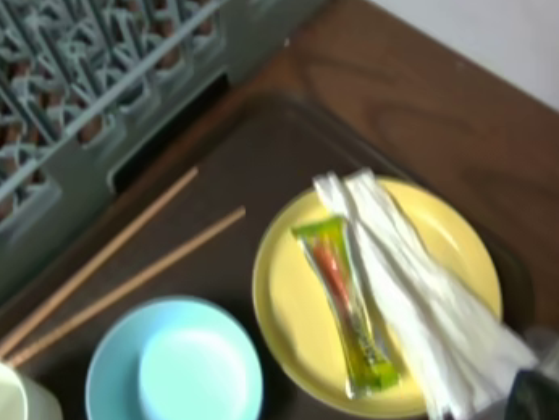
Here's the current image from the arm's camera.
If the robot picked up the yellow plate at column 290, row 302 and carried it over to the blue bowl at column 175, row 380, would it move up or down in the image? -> Down
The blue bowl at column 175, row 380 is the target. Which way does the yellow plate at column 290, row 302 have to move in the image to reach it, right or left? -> Left
